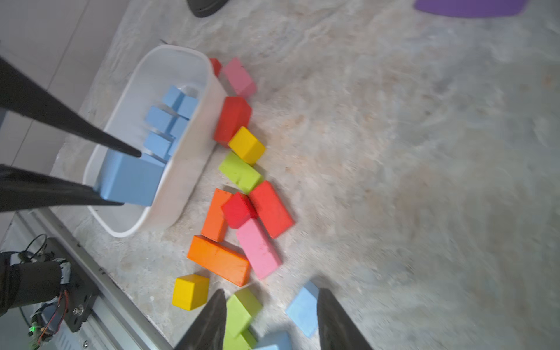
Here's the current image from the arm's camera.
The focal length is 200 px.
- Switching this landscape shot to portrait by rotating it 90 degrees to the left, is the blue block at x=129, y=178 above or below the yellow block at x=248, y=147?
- below
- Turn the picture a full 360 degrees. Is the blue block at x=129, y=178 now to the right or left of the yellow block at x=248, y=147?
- left
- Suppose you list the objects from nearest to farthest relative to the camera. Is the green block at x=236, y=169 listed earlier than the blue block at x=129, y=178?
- no
